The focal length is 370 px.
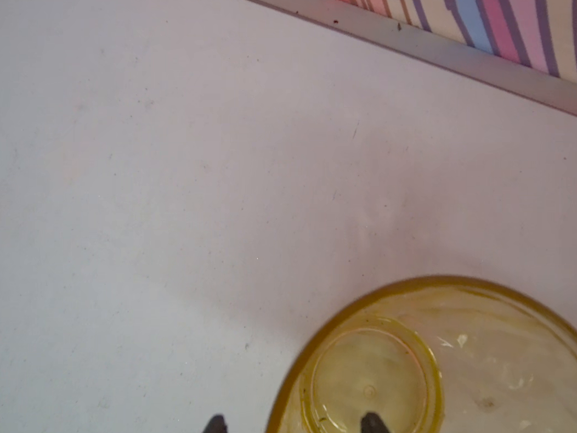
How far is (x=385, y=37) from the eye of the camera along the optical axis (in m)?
0.234

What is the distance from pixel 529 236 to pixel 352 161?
0.097 m

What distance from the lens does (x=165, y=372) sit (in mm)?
165

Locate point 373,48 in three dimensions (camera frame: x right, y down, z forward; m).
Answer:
(0.049, -0.090, 0.214)

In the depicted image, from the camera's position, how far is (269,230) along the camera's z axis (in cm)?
18.4

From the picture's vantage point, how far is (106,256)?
178 millimetres

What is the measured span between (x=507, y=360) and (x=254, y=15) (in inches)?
8.52

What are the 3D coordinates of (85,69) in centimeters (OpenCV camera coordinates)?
(-11.2, -7.6, 20.5)

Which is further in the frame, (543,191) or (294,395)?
(543,191)

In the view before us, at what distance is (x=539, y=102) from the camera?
210 millimetres

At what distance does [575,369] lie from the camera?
0.170 m

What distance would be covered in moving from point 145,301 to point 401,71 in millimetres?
178

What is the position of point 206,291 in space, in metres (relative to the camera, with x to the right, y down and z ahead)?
(-0.039, 0.034, 0.175)

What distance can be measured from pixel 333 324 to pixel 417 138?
4.08 inches

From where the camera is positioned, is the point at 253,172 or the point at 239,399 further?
the point at 253,172

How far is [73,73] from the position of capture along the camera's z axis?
0.669ft

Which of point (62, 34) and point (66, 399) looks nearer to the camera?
point (66, 399)

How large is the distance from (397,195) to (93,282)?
0.155 meters

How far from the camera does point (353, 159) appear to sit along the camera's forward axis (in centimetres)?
19.6

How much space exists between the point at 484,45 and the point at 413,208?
0.122 m

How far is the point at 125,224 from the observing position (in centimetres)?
18.3
